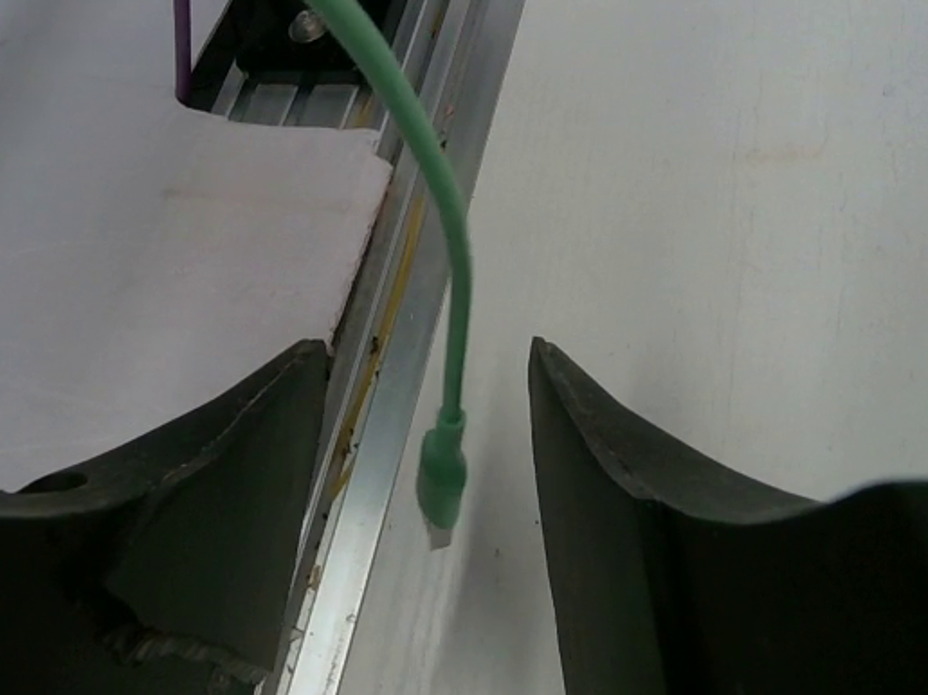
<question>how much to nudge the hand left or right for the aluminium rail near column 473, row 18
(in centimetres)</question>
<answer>Right 1.3 centimetres</answer>
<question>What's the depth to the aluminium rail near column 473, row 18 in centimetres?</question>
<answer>30.5 centimetres</answer>
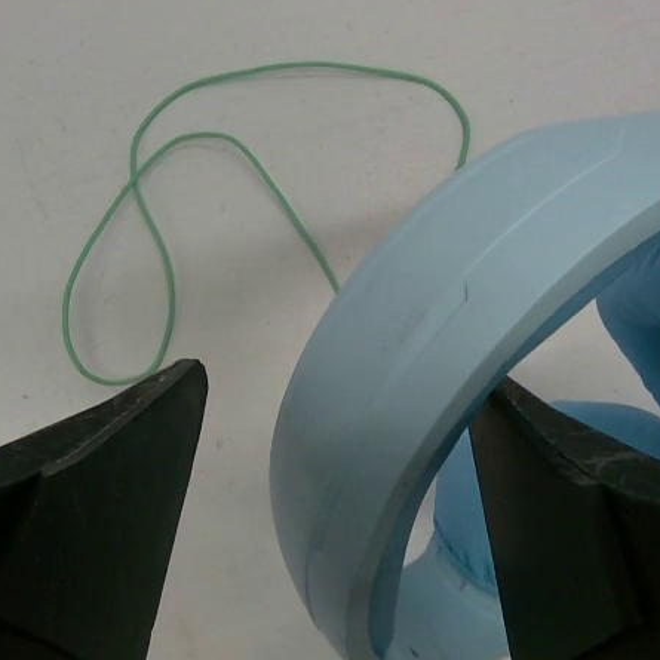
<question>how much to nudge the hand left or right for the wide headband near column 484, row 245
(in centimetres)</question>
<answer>Right 2.9 centimetres</answer>
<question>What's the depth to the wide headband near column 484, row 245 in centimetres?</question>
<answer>10.5 centimetres</answer>
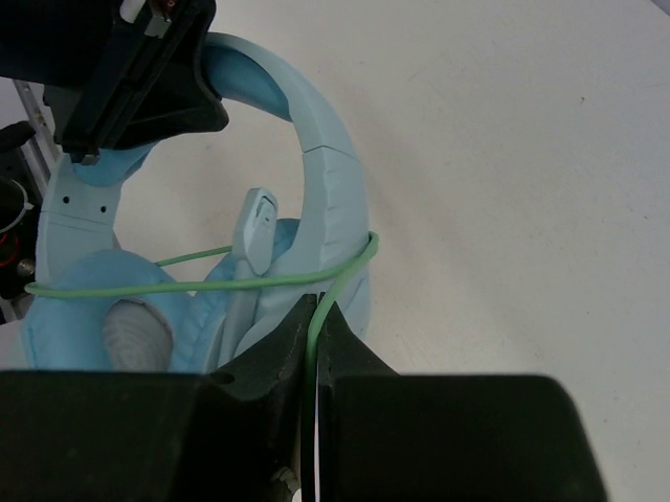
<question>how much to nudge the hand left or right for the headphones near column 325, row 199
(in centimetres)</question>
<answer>Right 0.2 centimetres</answer>
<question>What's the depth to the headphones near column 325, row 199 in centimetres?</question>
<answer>16.7 centimetres</answer>
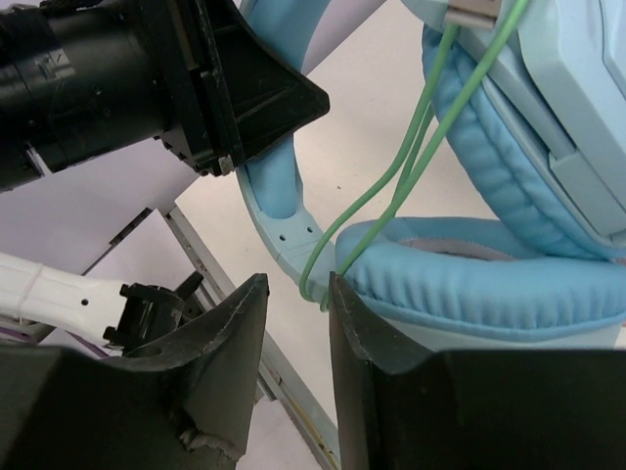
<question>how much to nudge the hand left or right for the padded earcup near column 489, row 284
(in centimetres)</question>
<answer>Right 5.7 centimetres</answer>
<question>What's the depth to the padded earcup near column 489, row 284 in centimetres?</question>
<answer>10.8 centimetres</answer>
